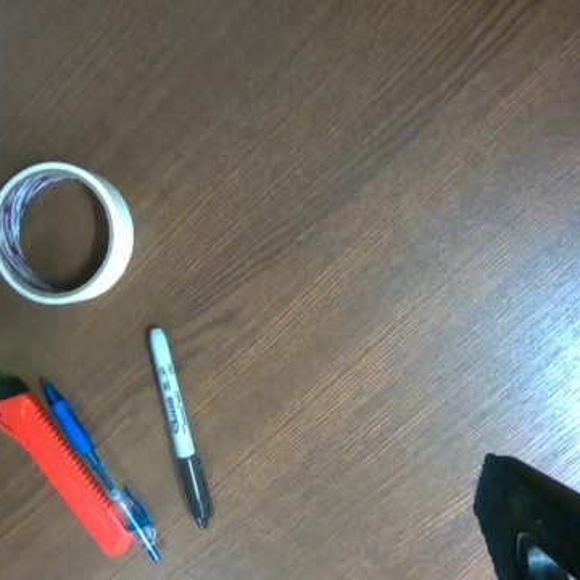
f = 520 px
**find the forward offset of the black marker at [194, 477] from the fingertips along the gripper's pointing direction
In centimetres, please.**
The black marker at [194, 477] is 19.0 centimetres ahead.

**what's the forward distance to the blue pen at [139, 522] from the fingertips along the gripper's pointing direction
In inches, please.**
Approximately 7.3 inches.

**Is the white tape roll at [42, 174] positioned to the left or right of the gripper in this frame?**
For the white tape roll at [42, 174], it's left.

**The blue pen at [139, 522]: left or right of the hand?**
Confirmed: left.

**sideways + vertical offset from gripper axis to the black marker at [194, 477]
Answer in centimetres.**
Shift 2.8 centimetres to the left and 18.6 centimetres down.

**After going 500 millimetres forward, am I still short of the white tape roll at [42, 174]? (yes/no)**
No

